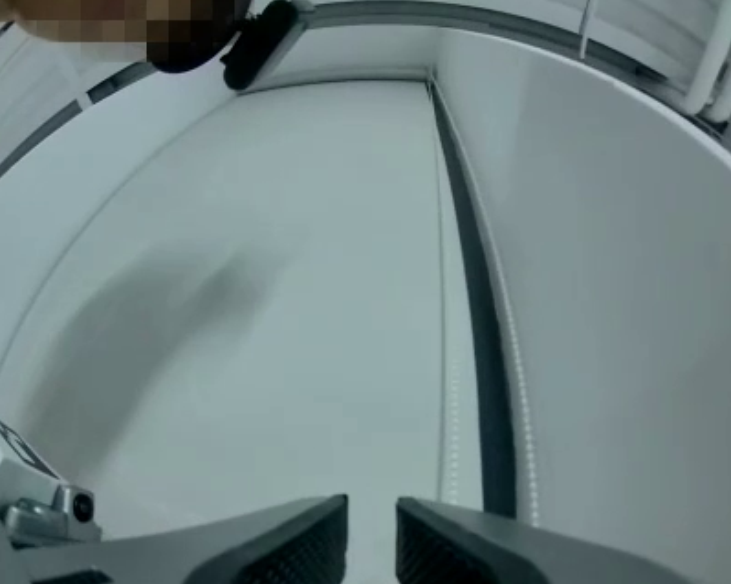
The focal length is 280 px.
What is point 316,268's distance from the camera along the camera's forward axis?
1.035 feet

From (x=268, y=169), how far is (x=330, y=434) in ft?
1.536

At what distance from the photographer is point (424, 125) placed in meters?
0.615

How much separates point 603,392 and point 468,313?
171mm

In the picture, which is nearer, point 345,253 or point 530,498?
point 530,498

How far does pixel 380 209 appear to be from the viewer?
1.268 ft

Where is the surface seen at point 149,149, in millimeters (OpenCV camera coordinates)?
(-578, -420, 641)

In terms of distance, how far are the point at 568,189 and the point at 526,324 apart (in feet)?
0.356

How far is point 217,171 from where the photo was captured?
0.510m

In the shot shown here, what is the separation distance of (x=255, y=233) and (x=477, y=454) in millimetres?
362

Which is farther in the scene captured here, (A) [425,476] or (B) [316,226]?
(B) [316,226]

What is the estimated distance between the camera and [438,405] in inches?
8.40

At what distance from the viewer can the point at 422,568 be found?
0.060 meters

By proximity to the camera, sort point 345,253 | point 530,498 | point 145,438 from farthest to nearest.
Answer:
point 345,253 > point 145,438 > point 530,498

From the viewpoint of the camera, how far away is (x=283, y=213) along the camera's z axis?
389mm

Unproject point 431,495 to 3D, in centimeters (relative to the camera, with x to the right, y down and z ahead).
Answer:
(5.0, 15.0, 16.7)

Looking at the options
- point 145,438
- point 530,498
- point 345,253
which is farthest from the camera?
point 345,253

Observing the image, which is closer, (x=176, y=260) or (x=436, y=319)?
(x=436, y=319)

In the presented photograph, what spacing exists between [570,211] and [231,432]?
304 mm

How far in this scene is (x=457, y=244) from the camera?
13.49 inches

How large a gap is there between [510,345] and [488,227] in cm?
16.1

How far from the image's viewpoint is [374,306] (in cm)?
27.9

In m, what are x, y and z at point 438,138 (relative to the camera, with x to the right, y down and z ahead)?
(0.148, -0.326, 0.559)
